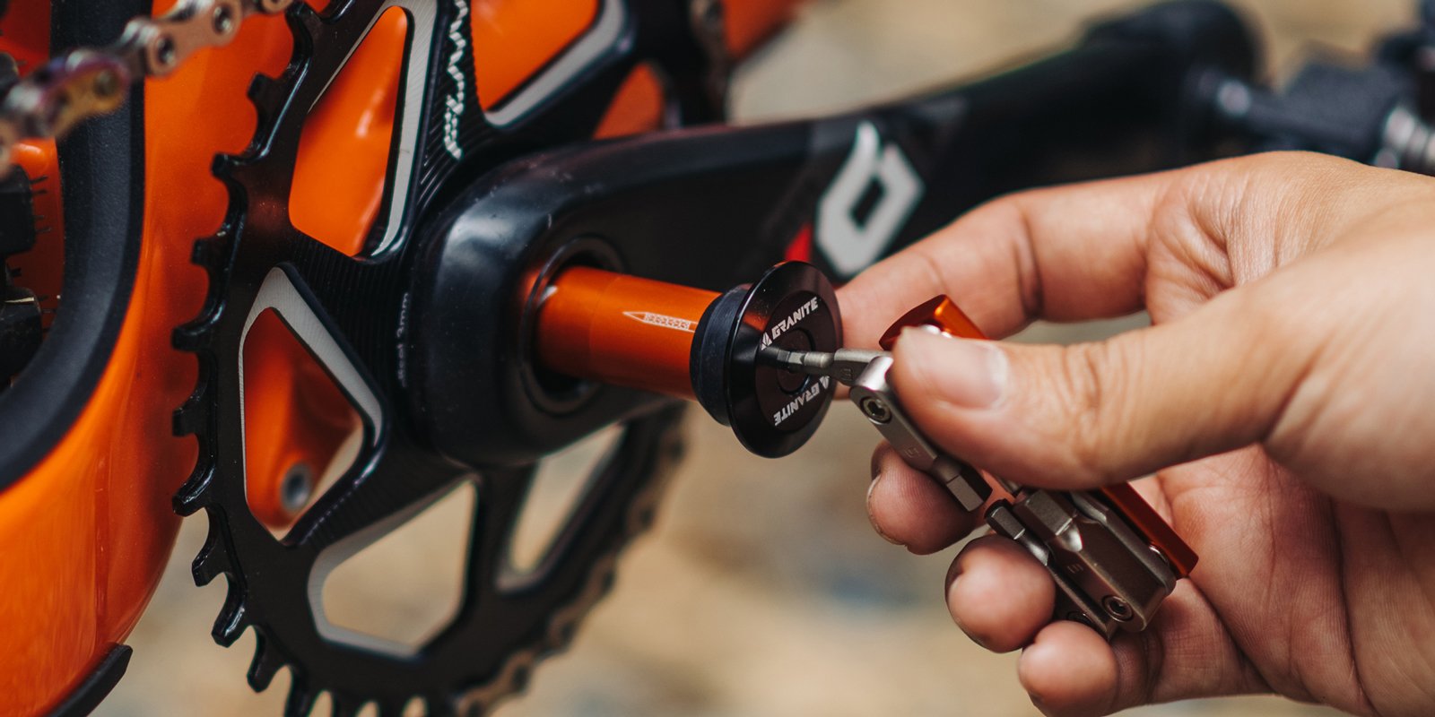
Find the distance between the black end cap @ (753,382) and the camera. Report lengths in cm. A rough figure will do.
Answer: About 30 cm.
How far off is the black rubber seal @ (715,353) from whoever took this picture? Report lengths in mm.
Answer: About 300 mm.
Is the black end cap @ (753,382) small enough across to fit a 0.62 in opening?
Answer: No.
